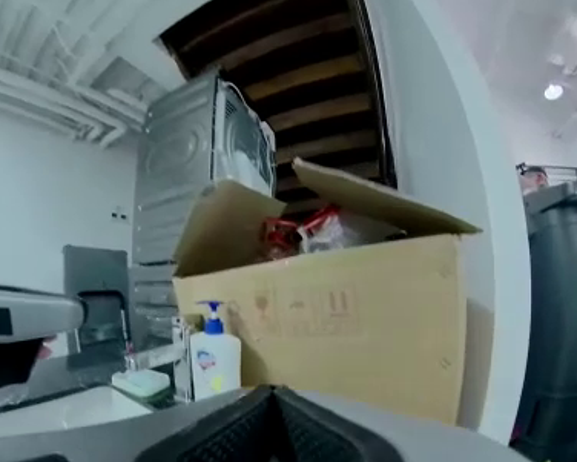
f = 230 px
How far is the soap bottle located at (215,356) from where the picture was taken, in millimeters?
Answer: Close to 312 millimeters.
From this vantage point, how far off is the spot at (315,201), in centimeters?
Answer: That's 237.2 centimeters.
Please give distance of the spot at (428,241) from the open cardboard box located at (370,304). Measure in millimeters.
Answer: Straight line: 110 millimeters.
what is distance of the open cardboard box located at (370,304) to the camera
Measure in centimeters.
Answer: 29.0 centimeters from the camera.
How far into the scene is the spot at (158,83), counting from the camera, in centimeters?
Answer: Around 179.0 centimeters.
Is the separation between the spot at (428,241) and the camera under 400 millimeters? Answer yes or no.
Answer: Yes.
